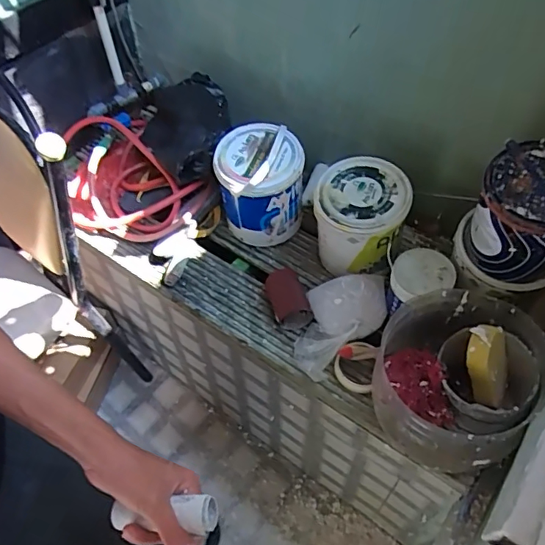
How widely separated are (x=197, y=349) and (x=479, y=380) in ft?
2.081

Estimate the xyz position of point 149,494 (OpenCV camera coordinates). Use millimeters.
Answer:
(-109, 197, 451)

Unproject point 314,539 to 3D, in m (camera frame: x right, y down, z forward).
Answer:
(0.104, 0.658, 1.252)

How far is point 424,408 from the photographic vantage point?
0.769 m

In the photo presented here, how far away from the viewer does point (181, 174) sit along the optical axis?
3.476 feet

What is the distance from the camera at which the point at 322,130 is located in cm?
115.0

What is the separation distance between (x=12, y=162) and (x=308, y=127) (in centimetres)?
61.8

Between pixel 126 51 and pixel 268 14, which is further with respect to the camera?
pixel 126 51

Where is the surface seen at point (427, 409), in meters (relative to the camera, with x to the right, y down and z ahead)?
(0.234, 0.207, 0.768)

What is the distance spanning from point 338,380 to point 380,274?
23.4 cm

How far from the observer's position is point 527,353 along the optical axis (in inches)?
29.70

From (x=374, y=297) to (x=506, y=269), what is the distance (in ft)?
0.812

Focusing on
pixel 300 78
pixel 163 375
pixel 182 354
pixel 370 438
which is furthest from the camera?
pixel 163 375

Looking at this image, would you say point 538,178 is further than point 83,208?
No

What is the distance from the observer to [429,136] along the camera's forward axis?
1.039 meters

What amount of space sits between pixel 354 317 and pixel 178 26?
2.519ft

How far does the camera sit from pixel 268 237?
107.9cm

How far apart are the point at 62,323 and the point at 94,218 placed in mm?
238

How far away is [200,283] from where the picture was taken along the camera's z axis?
3.492ft

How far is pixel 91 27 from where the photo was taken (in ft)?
3.659

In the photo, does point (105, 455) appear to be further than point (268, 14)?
No

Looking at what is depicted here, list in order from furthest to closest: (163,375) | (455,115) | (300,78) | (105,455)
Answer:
(163,375)
(300,78)
(455,115)
(105,455)

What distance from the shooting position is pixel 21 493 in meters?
0.599
